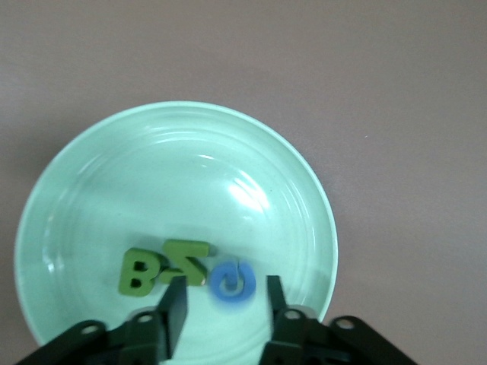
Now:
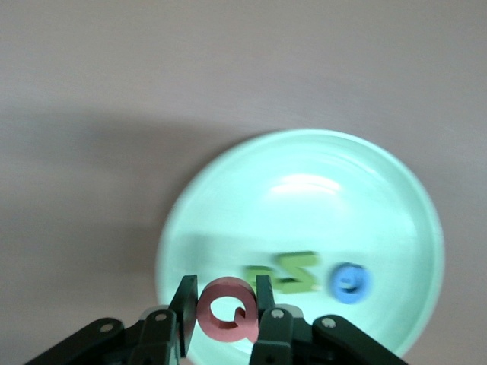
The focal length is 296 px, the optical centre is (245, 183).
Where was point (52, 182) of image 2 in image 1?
out of view
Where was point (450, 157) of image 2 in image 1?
[364, 164]
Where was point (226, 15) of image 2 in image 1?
out of view
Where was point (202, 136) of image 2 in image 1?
[99, 99]
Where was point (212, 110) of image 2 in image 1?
[115, 74]
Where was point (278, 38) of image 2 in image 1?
[195, 14]
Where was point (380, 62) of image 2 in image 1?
[298, 55]
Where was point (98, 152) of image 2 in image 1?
out of view
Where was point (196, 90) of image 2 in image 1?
[101, 52]
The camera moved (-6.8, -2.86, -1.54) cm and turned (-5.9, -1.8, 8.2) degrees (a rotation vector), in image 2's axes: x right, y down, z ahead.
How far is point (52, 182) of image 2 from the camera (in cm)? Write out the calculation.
Match in image 1: out of view, so can't triangulate
Estimated depth ~ 20.1 cm
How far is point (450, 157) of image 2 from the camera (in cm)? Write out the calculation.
Match in image 1: (364, 164)
Lens distortion: small
Without the rotation = (364, 164) rotated by (5.9, 1.8, -8.2) degrees = (371, 115)
Parallax in x = 371 - 450 = -79 px
Pixels from centre = 371 - 245 = 126 px
Depth = (focal length * move right - pixels from centre * move ahead) / parallax = (296 * (-6.8) - 126 * (-1.54)) / (-79) = (-2012.8 - (-194.04)) / (-79) = -1818.76 / (-79) = 23.0 cm
